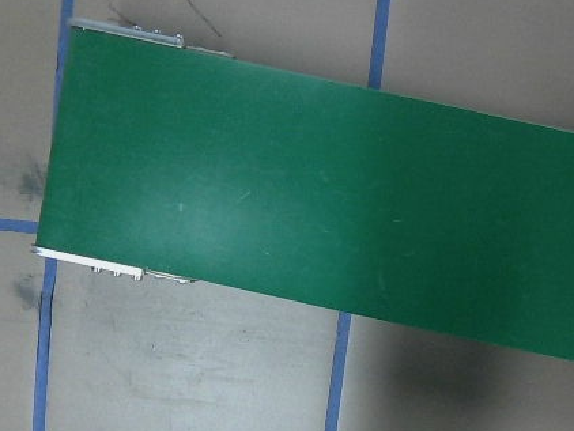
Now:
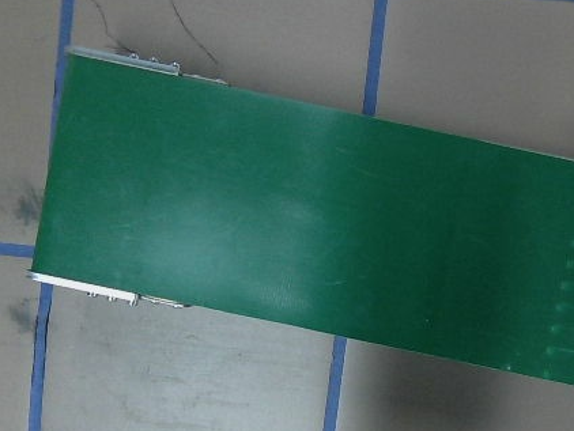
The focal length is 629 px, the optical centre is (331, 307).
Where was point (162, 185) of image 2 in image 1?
[167, 160]
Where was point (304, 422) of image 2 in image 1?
[308, 398]
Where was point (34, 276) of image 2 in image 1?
[39, 251]
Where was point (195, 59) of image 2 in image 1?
[198, 31]
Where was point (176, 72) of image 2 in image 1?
[179, 45]
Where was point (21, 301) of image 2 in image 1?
[25, 277]
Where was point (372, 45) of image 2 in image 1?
[378, 18]
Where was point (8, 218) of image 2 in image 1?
[12, 193]
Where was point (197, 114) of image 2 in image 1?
[202, 88]
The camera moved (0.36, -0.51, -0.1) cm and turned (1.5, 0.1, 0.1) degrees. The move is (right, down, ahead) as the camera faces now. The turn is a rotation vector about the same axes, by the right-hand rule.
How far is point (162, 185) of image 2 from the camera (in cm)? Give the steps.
In image 1: (167, 160)
Lens distortion: small
Without the rotation = (167, 160) rotated by (-1.5, -0.1, -0.1) degrees = (167, 177)
Shift in y = 177 − 185 = -8 px, too small to triangulate
Estimated depth ≈ 43.0 cm
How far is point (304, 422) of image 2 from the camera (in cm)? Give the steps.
In image 1: (308, 398)
Lens distortion: small
Without the rotation = (308, 398) rotated by (-1.5, -0.1, -0.1) degrees = (307, 415)
Shift in y = 415 − 422 = -7 px, too small to triangulate
Estimated depth ≈ 51.5 cm
